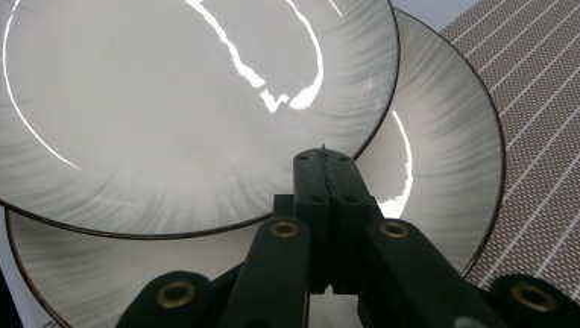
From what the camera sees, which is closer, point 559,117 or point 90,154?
point 90,154

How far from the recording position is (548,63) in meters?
0.190

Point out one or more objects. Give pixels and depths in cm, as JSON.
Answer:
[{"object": "striped mat", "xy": [565, 102], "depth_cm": 17.2}]

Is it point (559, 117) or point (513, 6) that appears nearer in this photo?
point (559, 117)

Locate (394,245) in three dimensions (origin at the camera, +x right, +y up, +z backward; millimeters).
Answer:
(21, -16, -65)

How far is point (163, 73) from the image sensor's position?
166 millimetres

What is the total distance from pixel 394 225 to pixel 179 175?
0.294ft

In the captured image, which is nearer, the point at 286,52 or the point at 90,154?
the point at 90,154

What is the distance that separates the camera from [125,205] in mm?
115

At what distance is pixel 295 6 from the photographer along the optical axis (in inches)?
6.85

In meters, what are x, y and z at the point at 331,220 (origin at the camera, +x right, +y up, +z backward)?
(0.010, -0.013, -0.078)

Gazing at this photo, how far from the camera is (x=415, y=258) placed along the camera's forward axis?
0.061 meters

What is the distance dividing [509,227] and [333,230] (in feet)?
0.337

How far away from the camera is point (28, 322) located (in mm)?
122

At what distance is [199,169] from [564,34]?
9.17 inches

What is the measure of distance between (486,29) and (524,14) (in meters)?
0.032

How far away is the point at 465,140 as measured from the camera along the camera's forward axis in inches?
4.95

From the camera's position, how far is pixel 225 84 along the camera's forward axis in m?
0.166
